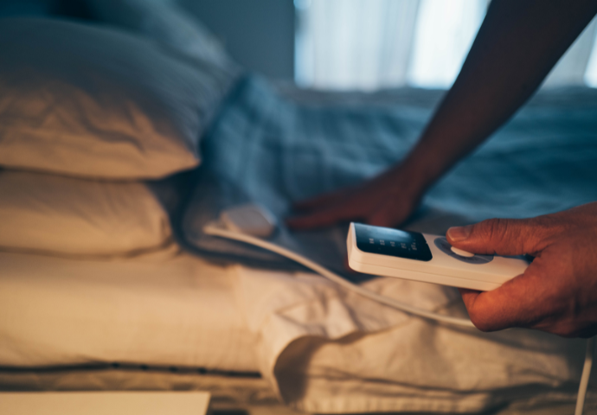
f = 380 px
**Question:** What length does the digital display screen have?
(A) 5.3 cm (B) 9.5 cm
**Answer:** A

